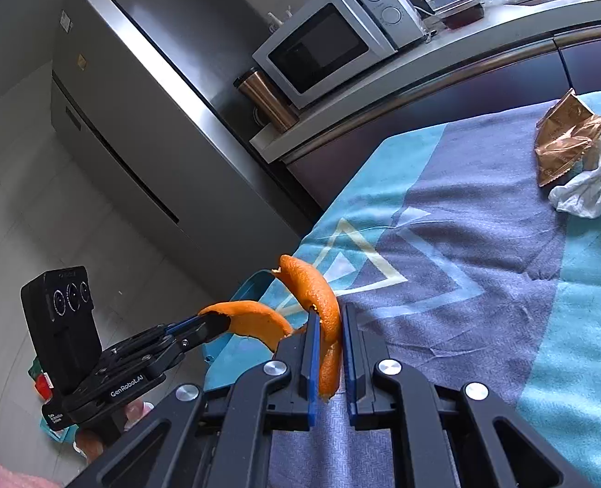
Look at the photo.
Is the spot at <343, 465> nearer the camera than the spot at <165, 173>, or is it the reverse?
Answer:
spot at <343, 465>
Of the spot at <309, 106> and the spot at <346, 479>, is the latter farther from the camera? (yes/no)
Answer:
no
Using depth, how far is the spot at <165, 173> from the spot at <523, 232> in inches? Leave out the unit.
Answer:
37.4
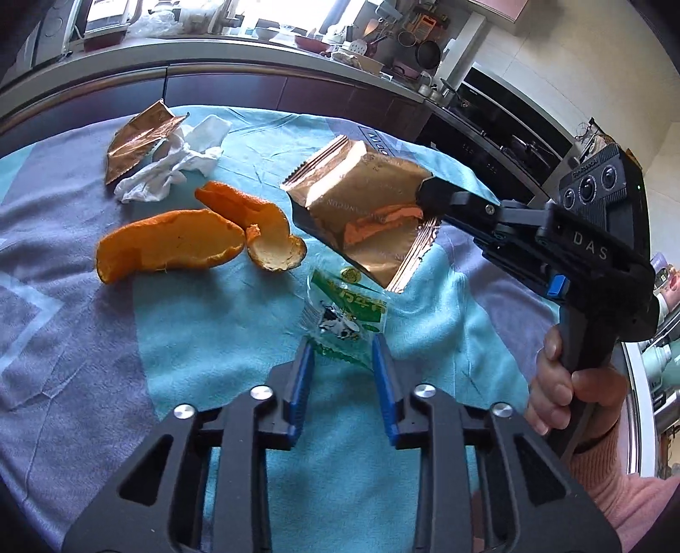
Is the spot at <215, 255> nearer the camera than the spot at <202, 400>, or is it the reverse?
Answer:
spot at <202, 400>
Of the spot at <377, 233> and the spot at <484, 95>, is the latter farther from the camera? (yes/no)
Answer:
yes
Using depth, how far is the spot at <435, 198> from the spot at <377, 233> in inches? Leave out the unit.
Answer:
1.5
